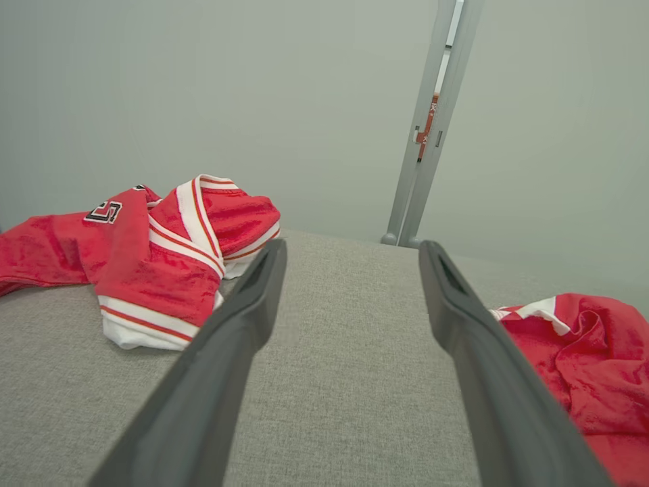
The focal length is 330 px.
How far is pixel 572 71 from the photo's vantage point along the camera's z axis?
62.0cm

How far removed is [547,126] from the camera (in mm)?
674

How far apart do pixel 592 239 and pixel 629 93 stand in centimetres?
34.6

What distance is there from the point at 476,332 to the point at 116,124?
867mm

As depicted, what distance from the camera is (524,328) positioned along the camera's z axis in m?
0.264

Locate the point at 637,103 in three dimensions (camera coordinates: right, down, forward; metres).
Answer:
(0.671, -0.299, 0.635)

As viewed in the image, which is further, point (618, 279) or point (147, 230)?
point (618, 279)

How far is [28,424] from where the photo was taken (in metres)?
0.209

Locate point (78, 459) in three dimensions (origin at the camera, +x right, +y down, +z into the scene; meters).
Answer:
(-0.144, 0.127, 0.195)

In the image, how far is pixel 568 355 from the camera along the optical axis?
0.828 ft

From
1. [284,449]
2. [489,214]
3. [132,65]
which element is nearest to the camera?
[284,449]

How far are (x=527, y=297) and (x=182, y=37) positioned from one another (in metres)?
0.756

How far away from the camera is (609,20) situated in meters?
0.574

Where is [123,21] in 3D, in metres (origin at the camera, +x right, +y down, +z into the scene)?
(-0.396, -0.438, 0.632)

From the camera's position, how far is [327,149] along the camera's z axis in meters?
0.731

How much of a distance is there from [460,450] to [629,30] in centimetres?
84.2

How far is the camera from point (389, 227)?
813 mm

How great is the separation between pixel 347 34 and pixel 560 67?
1.444 feet

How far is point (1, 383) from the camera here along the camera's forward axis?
0.231m

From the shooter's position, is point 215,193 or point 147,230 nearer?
point 147,230

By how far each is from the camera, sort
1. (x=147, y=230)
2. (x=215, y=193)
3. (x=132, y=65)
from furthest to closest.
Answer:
(x=132, y=65) > (x=215, y=193) > (x=147, y=230)

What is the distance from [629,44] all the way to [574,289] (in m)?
0.559

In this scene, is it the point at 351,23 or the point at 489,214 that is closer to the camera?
the point at 351,23
